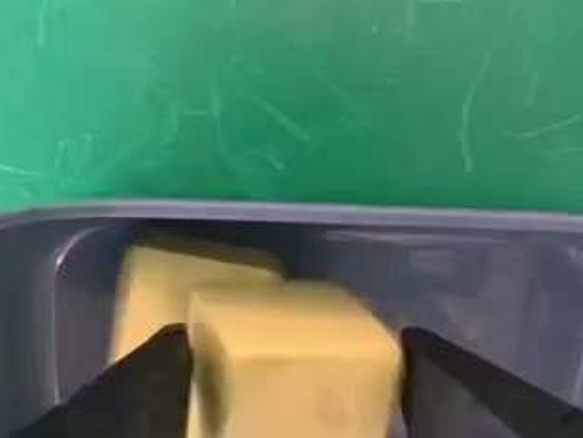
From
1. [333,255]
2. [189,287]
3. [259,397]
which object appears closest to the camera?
[259,397]

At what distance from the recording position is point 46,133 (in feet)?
0.418

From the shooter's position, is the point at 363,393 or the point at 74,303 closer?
the point at 363,393

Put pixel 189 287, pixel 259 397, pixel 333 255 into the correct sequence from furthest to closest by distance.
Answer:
pixel 333 255
pixel 189 287
pixel 259 397

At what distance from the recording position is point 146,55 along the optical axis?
126mm

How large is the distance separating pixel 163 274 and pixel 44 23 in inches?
2.24

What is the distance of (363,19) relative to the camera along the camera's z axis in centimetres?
12.8

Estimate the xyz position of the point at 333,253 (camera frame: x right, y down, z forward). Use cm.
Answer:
(0.9, 0.8, 13.7)

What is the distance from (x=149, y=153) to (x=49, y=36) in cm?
3.1

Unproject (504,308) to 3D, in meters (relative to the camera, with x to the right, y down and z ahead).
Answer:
(0.049, 0.021, 0.145)

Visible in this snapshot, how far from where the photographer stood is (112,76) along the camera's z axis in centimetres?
12.6

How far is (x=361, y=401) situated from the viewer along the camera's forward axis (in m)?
0.095

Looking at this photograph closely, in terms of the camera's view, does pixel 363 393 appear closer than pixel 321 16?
Yes

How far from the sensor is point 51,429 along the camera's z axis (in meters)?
0.064

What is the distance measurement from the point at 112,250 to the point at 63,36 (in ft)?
0.150

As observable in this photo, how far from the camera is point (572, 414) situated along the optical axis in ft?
0.243

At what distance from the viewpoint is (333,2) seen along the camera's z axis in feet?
0.417

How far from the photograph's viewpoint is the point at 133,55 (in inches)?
4.94

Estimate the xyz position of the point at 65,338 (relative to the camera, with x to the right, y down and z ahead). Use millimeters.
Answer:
(-52, 28, 136)

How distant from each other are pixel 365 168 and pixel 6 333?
0.085m

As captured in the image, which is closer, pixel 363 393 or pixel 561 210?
pixel 363 393

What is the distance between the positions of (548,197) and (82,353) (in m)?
0.112

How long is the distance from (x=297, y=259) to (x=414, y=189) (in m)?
0.030
